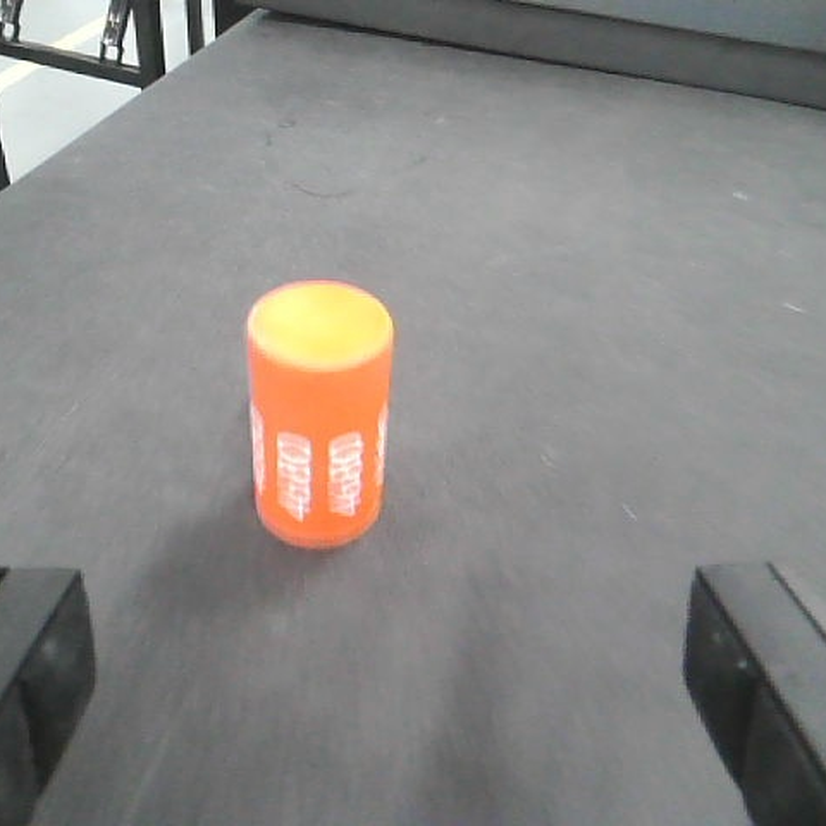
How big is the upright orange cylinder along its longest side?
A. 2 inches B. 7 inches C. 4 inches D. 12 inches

C. 4 inches

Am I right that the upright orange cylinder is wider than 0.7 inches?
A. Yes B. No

A. Yes

